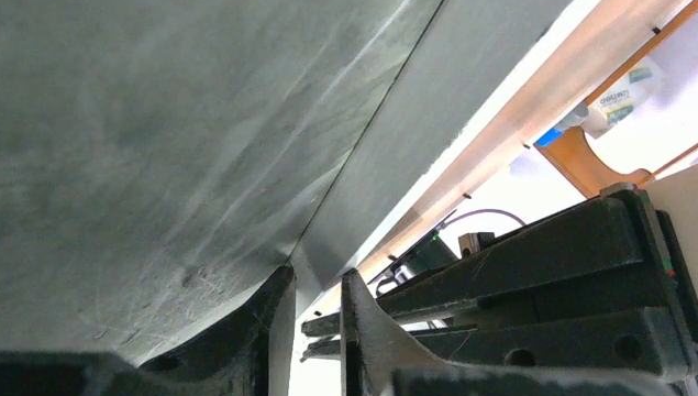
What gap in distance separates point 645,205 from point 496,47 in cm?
11.3

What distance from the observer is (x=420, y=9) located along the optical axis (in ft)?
0.225

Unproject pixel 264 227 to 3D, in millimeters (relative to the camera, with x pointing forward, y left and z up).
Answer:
(101, 18, -6)

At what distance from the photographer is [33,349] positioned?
6.5 centimetres

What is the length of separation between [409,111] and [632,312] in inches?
4.07

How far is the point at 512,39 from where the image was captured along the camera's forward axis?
0.071m

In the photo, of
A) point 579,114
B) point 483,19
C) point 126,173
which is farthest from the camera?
point 579,114

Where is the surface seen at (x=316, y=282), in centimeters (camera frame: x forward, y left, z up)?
(14.3, 1.0, -2.5)

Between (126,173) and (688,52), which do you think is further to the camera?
(688,52)

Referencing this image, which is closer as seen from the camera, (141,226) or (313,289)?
(141,226)

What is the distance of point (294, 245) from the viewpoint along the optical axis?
141 mm

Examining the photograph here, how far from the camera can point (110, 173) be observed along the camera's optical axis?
0.150 ft

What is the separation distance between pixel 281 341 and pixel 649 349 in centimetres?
10.7

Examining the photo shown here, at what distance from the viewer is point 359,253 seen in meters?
0.124

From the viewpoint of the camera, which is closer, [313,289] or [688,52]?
[313,289]

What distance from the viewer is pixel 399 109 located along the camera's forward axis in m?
0.089

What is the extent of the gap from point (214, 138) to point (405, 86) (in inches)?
1.63

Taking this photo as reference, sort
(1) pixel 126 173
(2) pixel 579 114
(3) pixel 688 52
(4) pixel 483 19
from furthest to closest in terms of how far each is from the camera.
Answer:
1. (3) pixel 688 52
2. (2) pixel 579 114
3. (4) pixel 483 19
4. (1) pixel 126 173

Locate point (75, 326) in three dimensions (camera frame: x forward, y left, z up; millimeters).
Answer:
(69, 41, -19)

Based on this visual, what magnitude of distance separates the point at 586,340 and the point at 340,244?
0.086 meters

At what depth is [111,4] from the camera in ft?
0.102

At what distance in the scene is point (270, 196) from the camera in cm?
8.8
